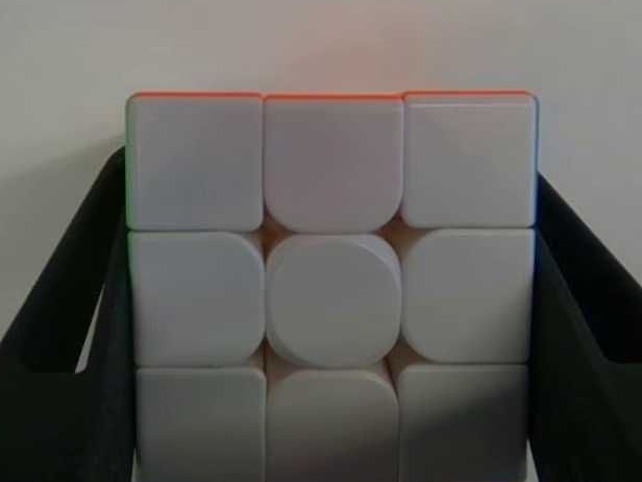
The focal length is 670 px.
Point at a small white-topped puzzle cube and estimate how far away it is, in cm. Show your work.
Location: (329, 131)
Opposite edges: (264, 164), (401, 164)
Span in the image = 401 - 264 = 137 px
Physical span: about 2.0 cm
Distance from the camera = focal length * physical span / span in the image = 670 * 2.0 / 137 = 9.8 cm
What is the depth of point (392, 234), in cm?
10.3
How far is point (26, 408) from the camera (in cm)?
7.6
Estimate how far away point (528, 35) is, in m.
0.15
